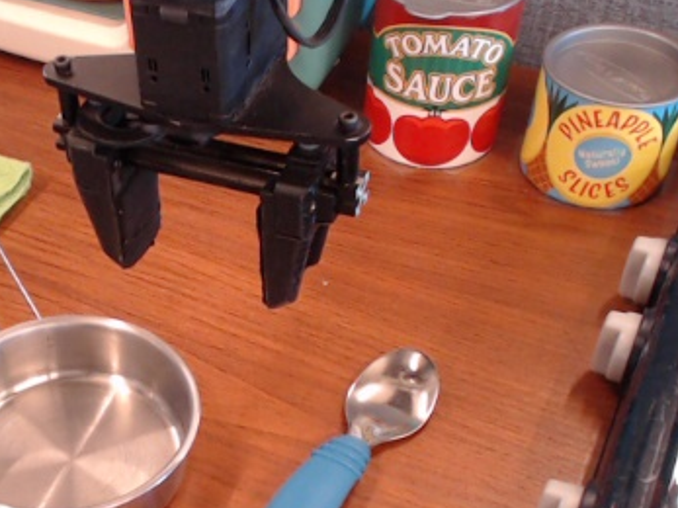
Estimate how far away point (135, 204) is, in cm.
38.6
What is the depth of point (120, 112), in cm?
36.7
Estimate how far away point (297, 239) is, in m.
0.35
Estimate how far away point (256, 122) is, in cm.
33.2
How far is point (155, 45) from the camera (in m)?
0.32
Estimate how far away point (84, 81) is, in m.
0.35
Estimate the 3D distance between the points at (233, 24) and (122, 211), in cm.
8.1
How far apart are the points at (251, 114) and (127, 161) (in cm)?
5.0
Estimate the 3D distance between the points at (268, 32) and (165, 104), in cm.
3.7
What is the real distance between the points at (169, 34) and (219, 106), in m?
0.02
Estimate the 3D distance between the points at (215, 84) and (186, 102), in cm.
1.2
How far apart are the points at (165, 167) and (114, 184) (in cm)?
1.7
